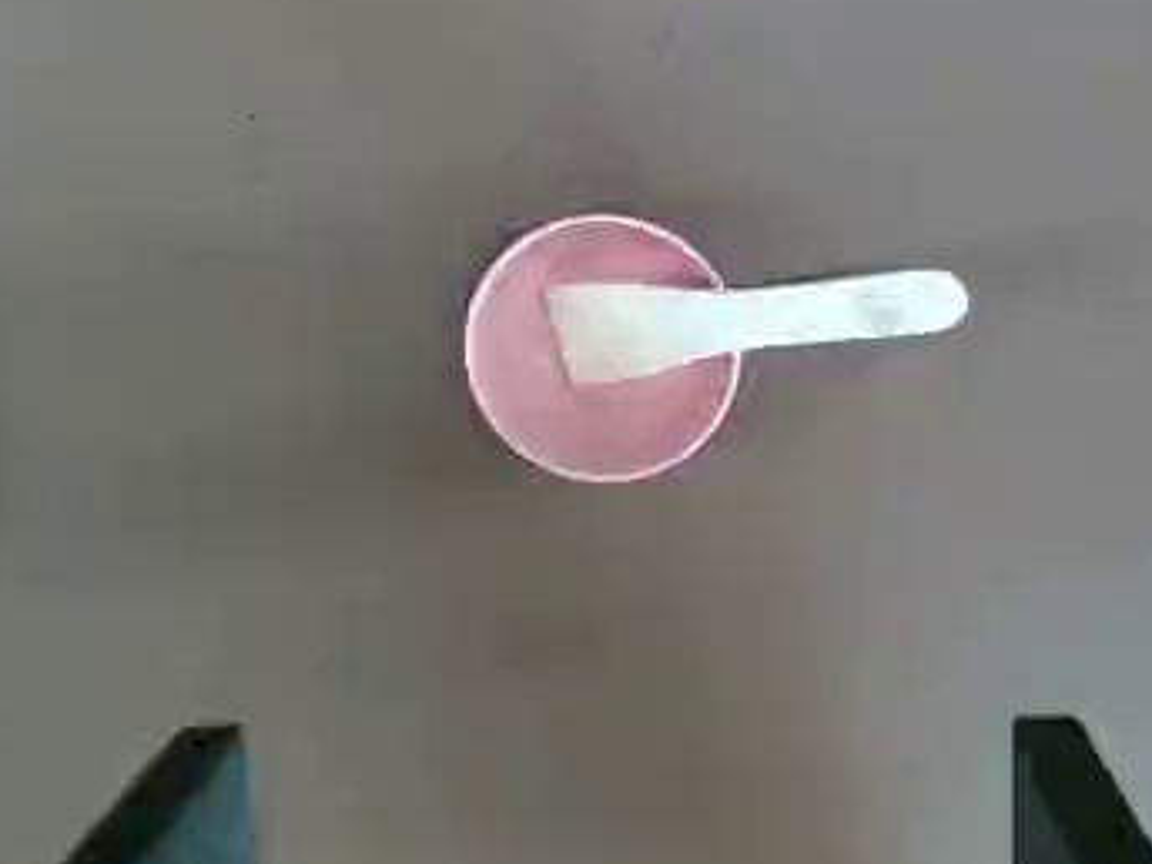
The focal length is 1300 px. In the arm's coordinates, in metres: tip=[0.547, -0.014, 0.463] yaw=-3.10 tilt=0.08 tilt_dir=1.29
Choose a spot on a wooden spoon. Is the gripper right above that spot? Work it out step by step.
Wooden spoon: pixel (845, 309)
Spot straight below the gripper: (723, 206)
Error right in the picture ≈ 0.051 m
Error up in the picture ≈ -0.030 m
Picture right, in the arm's axes = (cos(yaw), sin(yaw)) = (cos(-3.10), sin(-3.10)) = (-0.999, -0.042)
Picture up, in the arm's axes = (-sin(yaw), cos(yaw)) = (0.042, -0.999)
Move = error right · picture right + error up · picture up = 0.051 · (-0.999, -0.042) + (-0.030) · (0.042, -0.999) = (-0.052, 0.028) m
Goal = tip + move = (0.547, -0.014) + (-0.052, 0.028) = (0.495, 0.014) m
Distance to move = √((-0.052)² + 0.028²) = 0.059 m
Lined up (within 0.02 m)? 0.059 ≥ 0.02, so no
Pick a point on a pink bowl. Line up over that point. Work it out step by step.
Pink bowl: pixel (520, 403)
Spot straight below the gripper: (723, 206)
Error right in the picture ≈ -0.092 m
Error up in the picture ≈ -0.083 m
Picture right, in the arm's axes = (cos(yaw), sin(yaw)) = (cos(-3.10), sin(-3.10)) = (-0.999, -0.042)
Picture up, in the arm's axes = (-sin(yaw), cos(yaw)) = (0.042, -0.999)
Move = error right · picture right + error up · picture up = -0.092 · (-0.999, -0.042) + (-0.083) · (0.042, -0.999) = (0.088, 0.087) m
Goal = tip + move = (0.547, -0.014) + (0.088, 0.087) = (0.635, 0.073) m
Distance to move = √(0.088² + 0.087²) = 0.124 m
Lined up already (within 0.02 m)? 0.124 ≥ 0.02, so no
